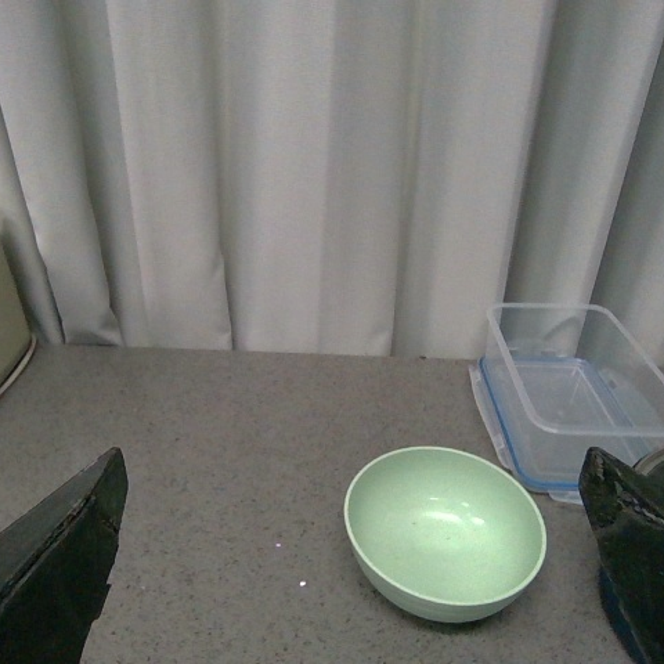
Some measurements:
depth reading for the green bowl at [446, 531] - 0.427 metres
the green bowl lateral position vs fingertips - Right 0.106 metres
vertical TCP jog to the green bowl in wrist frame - Down 0.275 metres
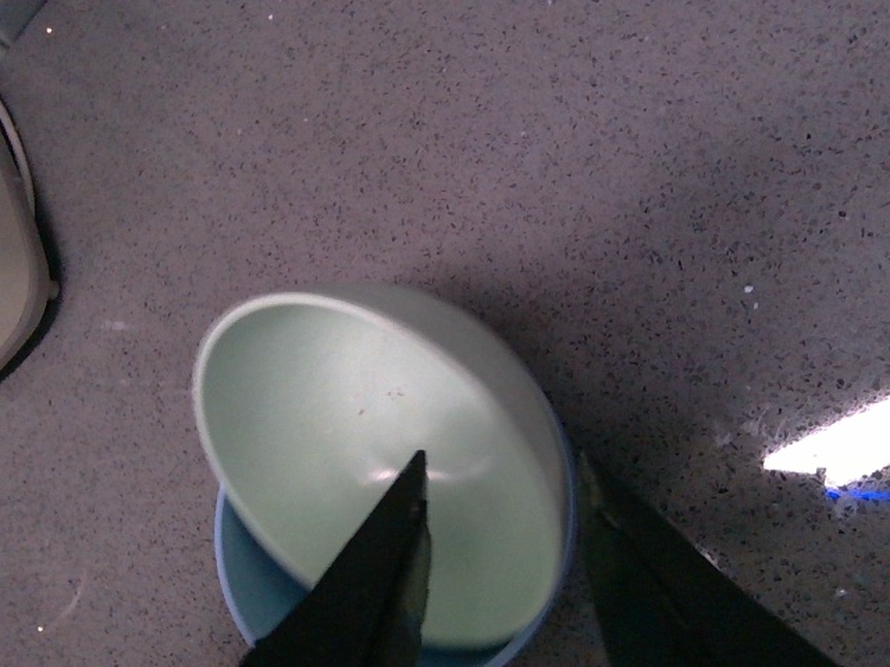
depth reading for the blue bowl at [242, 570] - 0.196 metres
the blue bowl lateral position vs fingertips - Left 0.081 metres
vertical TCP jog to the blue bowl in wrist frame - Down 0.100 metres
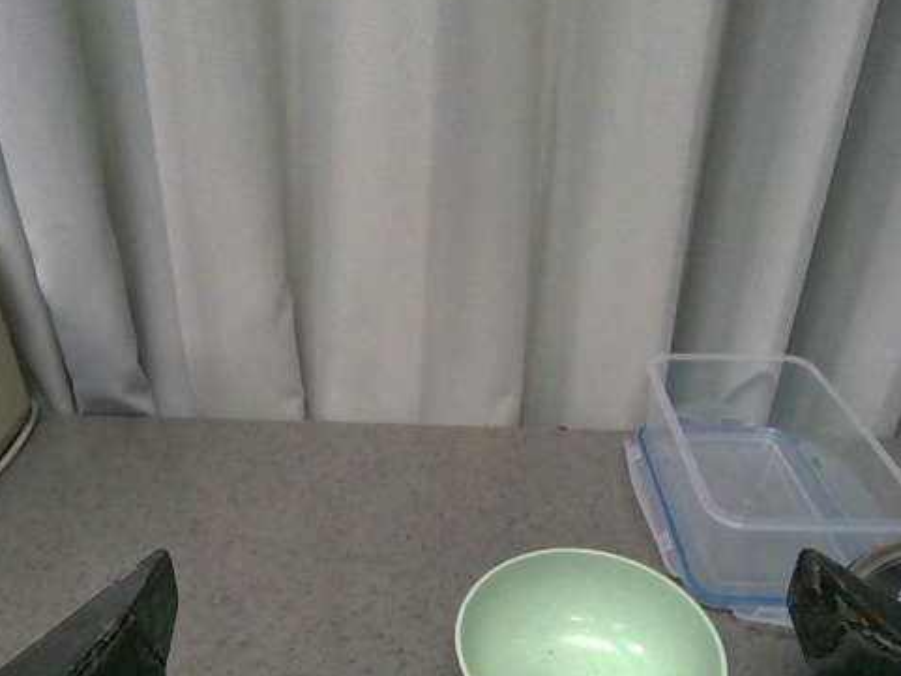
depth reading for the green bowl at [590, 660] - 0.429 metres
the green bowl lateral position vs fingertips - Right 0.097 metres
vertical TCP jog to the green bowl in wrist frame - Down 0.274 metres
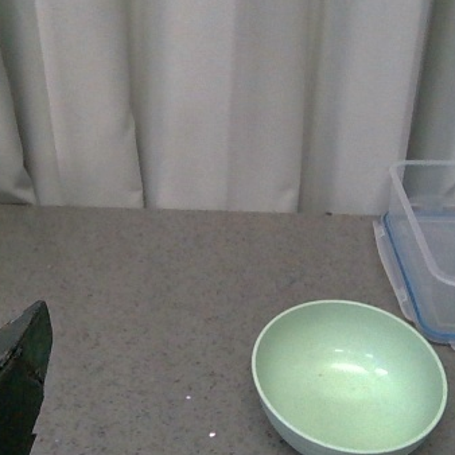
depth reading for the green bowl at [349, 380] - 0.429 metres
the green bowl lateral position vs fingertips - Right 0.097 metres
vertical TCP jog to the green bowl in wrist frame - Down 0.274 metres
